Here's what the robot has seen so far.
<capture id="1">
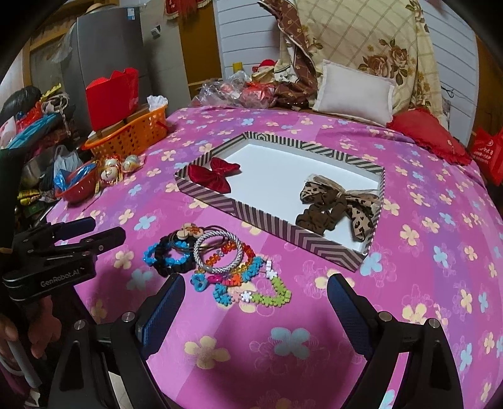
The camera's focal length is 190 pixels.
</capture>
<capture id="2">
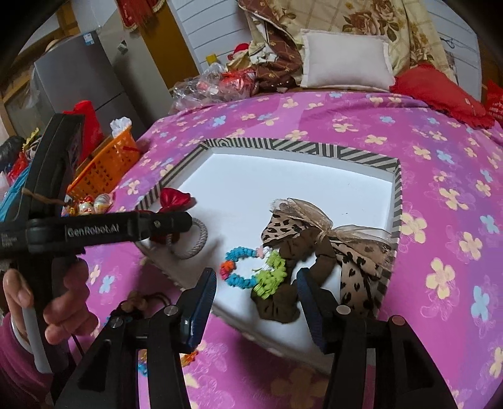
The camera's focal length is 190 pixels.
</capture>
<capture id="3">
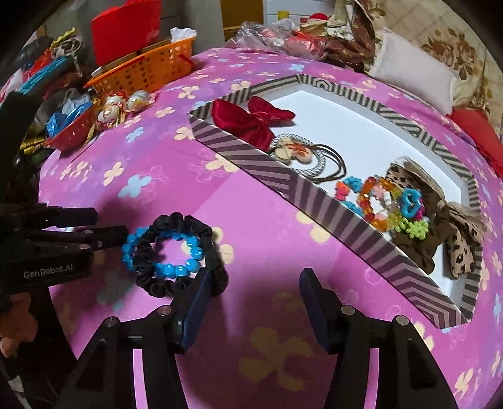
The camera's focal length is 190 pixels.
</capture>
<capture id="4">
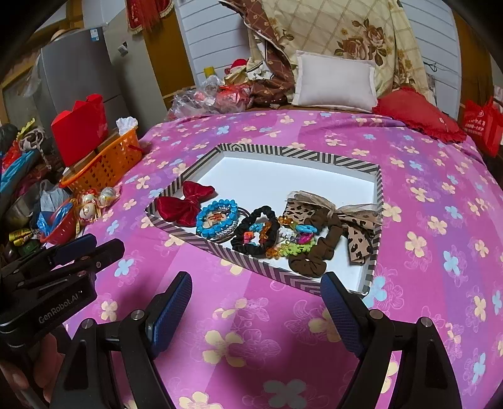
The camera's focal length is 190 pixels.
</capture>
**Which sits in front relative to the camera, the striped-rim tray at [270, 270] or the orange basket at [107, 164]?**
the striped-rim tray

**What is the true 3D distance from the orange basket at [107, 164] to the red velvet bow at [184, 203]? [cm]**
about 39.1 cm

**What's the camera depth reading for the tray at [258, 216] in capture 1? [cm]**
about 24.6 cm

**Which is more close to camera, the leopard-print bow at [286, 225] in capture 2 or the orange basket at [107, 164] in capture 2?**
the leopard-print bow

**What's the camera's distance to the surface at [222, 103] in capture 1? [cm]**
about 83.8 cm

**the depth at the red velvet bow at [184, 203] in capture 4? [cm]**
about 29.8 cm

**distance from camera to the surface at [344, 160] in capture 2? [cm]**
about 22.1 cm

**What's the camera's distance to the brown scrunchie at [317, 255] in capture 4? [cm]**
about 19.7 cm

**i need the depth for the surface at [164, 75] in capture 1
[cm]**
about 117.6 cm

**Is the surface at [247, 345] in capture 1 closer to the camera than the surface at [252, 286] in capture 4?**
yes

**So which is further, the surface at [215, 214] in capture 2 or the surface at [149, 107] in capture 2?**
the surface at [149, 107] in capture 2

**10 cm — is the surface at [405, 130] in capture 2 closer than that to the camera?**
no

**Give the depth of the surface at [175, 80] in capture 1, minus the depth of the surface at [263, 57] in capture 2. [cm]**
53.6 cm

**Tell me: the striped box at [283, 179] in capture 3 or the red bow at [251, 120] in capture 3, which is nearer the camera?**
the striped box

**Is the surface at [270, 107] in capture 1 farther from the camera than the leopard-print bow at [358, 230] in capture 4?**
yes

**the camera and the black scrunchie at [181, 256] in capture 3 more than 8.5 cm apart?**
yes

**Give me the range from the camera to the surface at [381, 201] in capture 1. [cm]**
about 23.8 cm

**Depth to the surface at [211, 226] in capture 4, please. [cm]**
about 26.4 cm

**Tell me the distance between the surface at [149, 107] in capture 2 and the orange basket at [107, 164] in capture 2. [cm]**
about 125.8 cm

